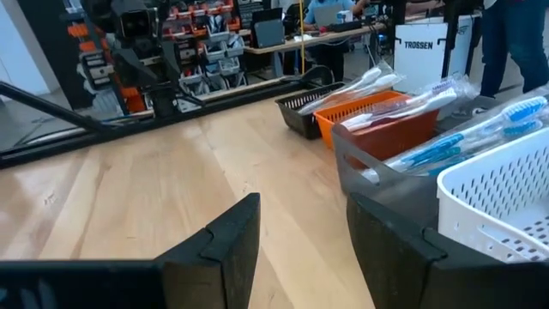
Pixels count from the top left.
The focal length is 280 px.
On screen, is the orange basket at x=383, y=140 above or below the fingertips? above
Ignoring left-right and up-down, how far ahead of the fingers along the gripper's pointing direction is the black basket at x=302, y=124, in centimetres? 36 cm
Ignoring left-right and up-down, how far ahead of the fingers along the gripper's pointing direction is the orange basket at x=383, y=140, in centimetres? 25 cm
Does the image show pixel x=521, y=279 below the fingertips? yes
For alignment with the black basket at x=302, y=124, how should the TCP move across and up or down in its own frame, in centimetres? 3 cm right, 6 cm down
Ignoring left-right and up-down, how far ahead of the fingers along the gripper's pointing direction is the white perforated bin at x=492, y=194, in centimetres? 12 cm
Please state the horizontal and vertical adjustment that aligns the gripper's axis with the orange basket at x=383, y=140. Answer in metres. 0.13 m right, 0.05 m down
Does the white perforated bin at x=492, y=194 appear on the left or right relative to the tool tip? right
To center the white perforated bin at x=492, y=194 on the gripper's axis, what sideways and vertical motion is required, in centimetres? 18 cm right, 6 cm down
